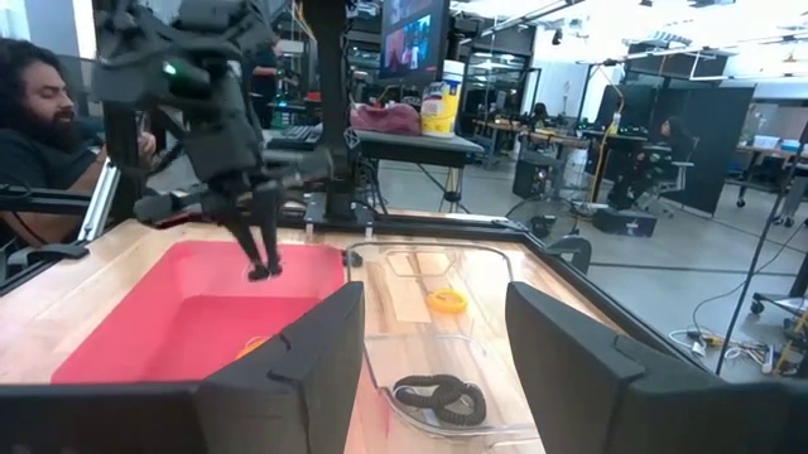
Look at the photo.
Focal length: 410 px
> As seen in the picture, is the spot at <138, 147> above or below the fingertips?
above
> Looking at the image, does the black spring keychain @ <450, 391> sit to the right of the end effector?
yes
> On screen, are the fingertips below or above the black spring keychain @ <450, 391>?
above
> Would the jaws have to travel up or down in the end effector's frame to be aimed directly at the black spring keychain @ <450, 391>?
down
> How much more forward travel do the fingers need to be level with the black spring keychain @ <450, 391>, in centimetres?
20.0
